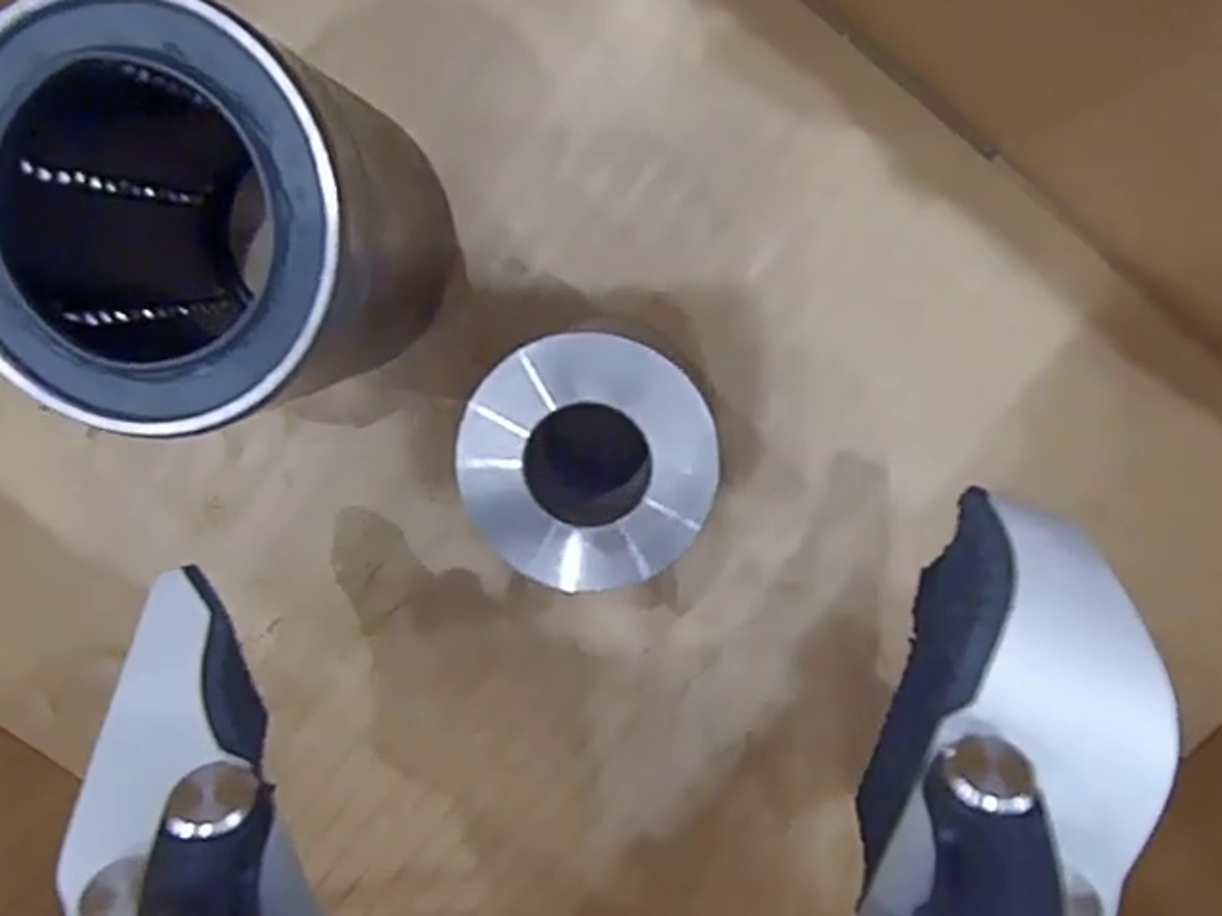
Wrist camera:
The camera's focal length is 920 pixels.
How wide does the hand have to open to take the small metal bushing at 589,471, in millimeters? around 37 mm
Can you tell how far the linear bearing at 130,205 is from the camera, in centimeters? around 13.2 cm
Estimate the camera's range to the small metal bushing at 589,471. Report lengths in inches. around 5.3 in
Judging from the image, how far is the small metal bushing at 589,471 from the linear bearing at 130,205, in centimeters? around 7.7 cm
